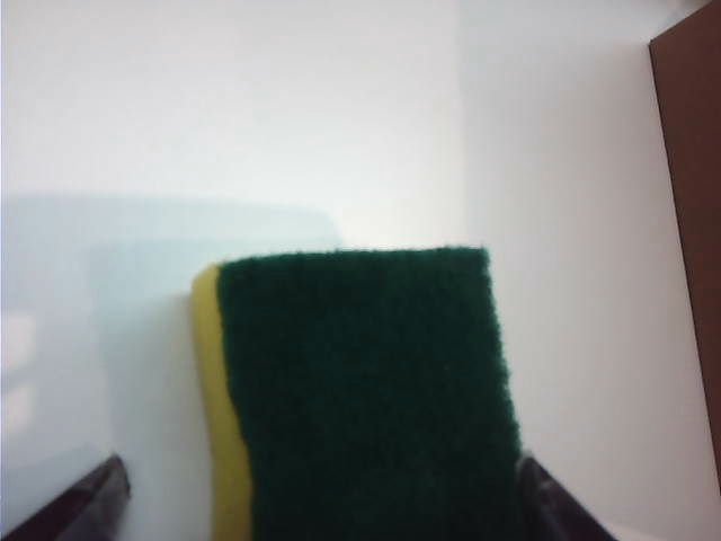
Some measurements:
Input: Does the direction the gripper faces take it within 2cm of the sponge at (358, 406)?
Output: Yes.
